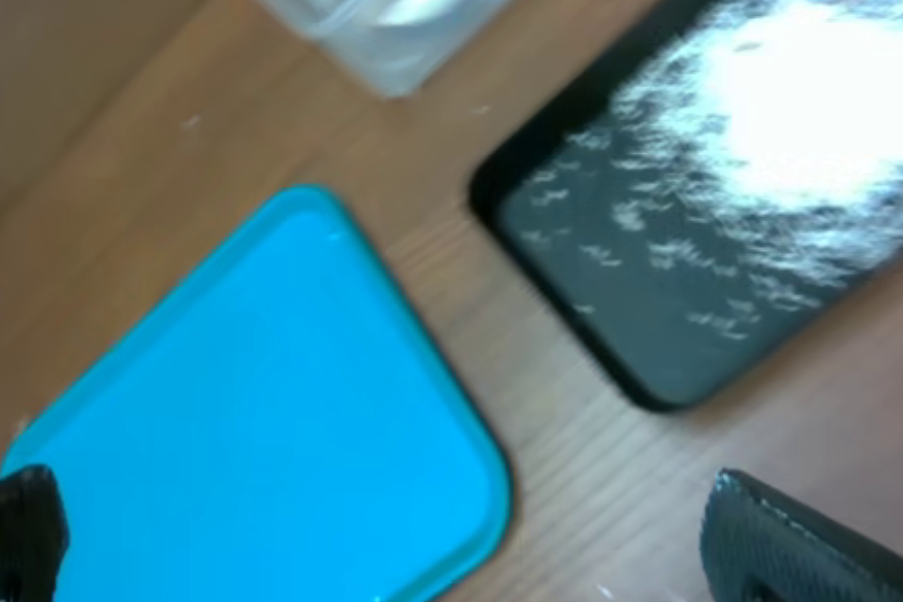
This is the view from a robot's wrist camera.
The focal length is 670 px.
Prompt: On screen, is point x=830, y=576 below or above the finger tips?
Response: below

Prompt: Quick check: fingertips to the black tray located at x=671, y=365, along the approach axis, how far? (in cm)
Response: ~23.7 cm

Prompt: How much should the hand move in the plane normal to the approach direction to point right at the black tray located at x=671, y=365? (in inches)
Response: 6.2 in right; 5.3 in down

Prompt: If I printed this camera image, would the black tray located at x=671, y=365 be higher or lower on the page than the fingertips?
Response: higher

